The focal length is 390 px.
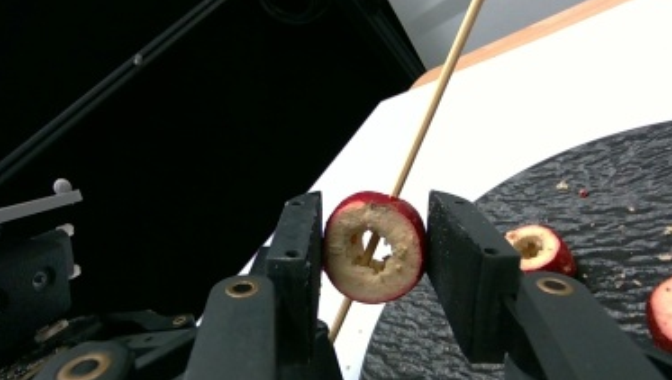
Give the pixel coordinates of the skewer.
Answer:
[440,83]

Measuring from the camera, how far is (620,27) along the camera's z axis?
292 millimetres

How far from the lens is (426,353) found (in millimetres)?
177

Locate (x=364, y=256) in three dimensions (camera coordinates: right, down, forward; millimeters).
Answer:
(7, 15, 88)

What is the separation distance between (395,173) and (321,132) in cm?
110.9

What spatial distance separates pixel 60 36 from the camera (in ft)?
3.368

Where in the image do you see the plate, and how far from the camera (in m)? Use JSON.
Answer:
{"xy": [613, 190], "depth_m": 0.170}

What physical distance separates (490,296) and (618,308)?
103mm

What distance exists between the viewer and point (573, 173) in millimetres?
188

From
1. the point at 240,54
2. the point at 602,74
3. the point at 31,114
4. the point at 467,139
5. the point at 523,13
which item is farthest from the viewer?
the point at 523,13

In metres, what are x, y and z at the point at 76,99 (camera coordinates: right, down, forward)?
(-0.676, -0.235, 1.034)

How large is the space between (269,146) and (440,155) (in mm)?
1071

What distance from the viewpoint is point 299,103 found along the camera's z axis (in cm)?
142.5

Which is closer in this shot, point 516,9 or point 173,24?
point 173,24

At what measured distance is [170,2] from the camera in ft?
3.855

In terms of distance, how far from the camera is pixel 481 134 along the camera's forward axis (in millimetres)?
321

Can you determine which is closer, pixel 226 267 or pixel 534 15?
pixel 226 267

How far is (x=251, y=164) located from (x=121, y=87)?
433mm

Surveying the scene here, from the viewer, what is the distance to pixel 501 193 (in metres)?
0.212
